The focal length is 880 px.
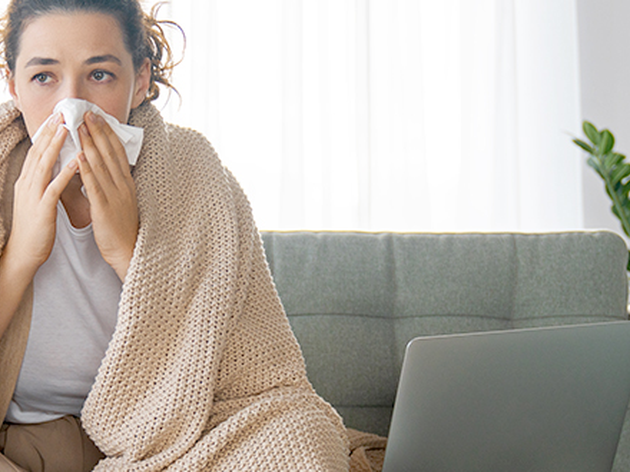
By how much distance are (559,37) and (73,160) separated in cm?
185

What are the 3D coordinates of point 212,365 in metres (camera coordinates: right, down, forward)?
(-0.13, 0.16, 1.11)

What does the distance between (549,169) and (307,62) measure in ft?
2.42

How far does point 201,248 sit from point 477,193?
146 centimetres

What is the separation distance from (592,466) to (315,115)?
1382mm

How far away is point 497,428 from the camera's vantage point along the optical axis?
3.54 ft

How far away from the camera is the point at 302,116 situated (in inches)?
94.0

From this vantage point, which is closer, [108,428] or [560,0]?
[108,428]

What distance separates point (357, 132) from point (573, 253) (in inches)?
35.3

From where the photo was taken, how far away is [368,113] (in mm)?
2418

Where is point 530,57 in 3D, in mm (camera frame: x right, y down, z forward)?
(585, -493, 2574)

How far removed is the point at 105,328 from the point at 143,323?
0.35 feet

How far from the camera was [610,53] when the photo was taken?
2690 mm

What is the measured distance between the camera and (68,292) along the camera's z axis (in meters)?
1.18

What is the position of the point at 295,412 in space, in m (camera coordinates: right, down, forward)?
(-0.03, 0.22, 1.11)

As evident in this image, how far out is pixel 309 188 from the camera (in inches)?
95.1

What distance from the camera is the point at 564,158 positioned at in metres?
2.59

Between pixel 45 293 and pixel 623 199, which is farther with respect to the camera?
pixel 623 199

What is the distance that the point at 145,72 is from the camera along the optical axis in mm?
1265

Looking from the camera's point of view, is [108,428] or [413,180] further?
[413,180]

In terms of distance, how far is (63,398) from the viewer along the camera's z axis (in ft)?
3.83
